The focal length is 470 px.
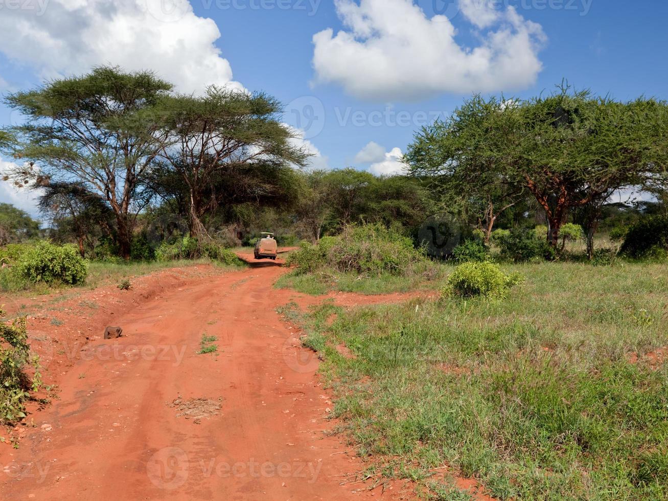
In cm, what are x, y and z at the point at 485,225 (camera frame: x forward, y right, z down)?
(2630, 845, -138)

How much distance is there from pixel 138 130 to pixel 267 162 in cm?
603

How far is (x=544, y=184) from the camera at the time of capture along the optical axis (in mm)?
18539

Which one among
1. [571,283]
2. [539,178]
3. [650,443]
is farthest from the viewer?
[539,178]

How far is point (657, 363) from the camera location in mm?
5465

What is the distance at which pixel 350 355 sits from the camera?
728cm

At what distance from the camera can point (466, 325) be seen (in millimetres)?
7486

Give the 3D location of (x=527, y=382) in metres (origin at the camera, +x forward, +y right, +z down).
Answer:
(4.82, 1.98, 1.35)

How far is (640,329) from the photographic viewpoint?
22.0ft

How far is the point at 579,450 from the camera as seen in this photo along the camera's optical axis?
3986 millimetres

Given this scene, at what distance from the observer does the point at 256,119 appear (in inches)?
871

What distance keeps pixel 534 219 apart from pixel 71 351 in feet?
131

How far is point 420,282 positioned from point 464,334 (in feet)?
20.1

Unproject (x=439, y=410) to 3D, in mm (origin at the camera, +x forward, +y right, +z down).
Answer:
(4770, 1066, 1616)

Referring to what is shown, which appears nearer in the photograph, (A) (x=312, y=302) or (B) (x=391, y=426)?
(B) (x=391, y=426)

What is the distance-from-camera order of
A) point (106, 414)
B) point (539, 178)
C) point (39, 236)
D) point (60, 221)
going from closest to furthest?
point (106, 414), point (539, 178), point (60, 221), point (39, 236)

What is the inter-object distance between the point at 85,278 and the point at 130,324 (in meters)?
4.48

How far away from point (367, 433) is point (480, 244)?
14524 millimetres

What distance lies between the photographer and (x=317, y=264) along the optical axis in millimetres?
15983

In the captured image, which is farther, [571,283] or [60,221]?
[60,221]

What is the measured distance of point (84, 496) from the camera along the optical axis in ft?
12.5

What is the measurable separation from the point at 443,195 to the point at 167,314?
1262cm

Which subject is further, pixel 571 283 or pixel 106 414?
pixel 571 283
